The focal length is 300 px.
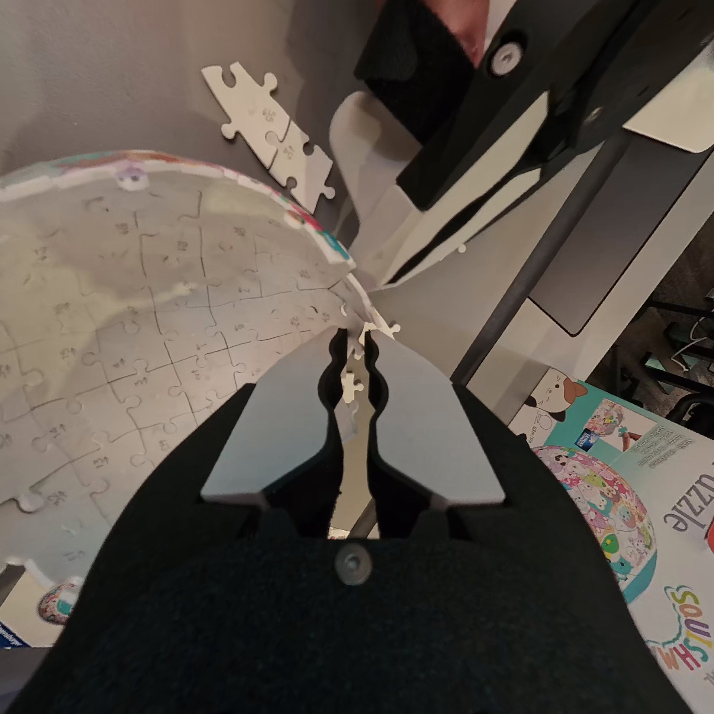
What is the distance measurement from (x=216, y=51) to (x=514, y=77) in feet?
0.42

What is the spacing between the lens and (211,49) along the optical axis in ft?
0.41

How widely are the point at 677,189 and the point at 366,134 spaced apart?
0.33 metres

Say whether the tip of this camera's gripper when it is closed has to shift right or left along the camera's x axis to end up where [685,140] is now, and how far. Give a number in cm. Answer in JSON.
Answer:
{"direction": "right", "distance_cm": 26.3}

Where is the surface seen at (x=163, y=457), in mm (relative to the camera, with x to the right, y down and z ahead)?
(-88, 45, 136)

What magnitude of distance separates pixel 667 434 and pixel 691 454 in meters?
0.02

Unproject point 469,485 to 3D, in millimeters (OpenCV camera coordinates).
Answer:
(25, 28, 65)

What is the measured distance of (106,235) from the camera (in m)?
0.09

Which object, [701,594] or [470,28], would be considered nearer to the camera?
[470,28]

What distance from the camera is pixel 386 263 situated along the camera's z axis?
0.12 metres

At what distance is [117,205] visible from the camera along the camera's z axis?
76mm

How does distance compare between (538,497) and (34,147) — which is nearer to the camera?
(538,497)

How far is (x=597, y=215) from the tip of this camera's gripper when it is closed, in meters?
0.24

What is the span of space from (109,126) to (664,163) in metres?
0.38

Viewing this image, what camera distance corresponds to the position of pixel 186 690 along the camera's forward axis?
0.122ft

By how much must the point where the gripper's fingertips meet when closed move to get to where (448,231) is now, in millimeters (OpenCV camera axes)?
(40, -44, -12)

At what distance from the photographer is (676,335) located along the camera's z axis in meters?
1.69

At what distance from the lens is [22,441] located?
9.6cm

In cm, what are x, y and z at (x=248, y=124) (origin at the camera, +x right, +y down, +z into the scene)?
(-5.0, -10.8, 13.8)

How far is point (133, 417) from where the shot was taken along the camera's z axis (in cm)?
12.9

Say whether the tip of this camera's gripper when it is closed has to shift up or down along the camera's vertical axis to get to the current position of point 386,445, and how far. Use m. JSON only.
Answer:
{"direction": "down", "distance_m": 0.032}

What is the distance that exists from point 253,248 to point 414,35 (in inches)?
2.97

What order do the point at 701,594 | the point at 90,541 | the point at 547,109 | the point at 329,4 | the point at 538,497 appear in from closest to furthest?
the point at 538,497
the point at 547,109
the point at 90,541
the point at 329,4
the point at 701,594

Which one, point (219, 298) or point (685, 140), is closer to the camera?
point (219, 298)

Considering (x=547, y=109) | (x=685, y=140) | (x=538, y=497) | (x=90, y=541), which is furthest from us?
(x=685, y=140)

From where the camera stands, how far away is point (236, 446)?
0.240ft

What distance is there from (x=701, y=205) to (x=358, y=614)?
17.64 inches
